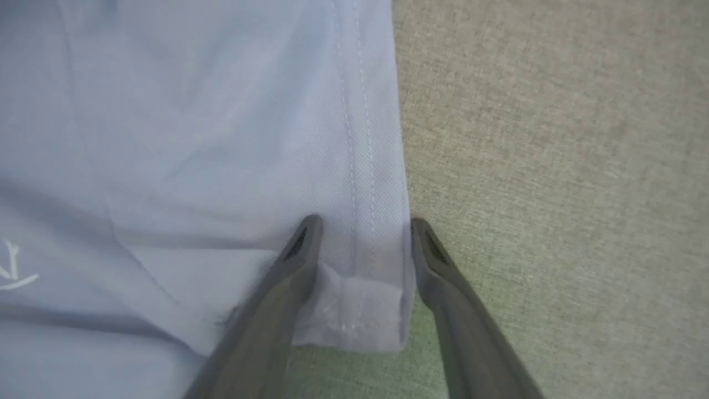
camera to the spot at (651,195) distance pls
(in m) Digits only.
0.091
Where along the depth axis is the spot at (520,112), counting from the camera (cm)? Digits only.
9.1
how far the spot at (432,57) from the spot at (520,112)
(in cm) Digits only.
3.5
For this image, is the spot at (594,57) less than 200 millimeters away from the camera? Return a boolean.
True
